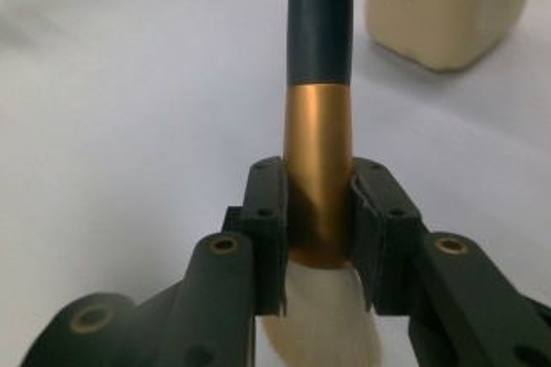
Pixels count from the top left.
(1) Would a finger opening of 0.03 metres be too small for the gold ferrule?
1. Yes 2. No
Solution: 2
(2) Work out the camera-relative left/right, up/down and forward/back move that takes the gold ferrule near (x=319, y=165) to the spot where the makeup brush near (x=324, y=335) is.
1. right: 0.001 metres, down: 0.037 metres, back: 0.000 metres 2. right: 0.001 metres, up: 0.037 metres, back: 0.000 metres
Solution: 1
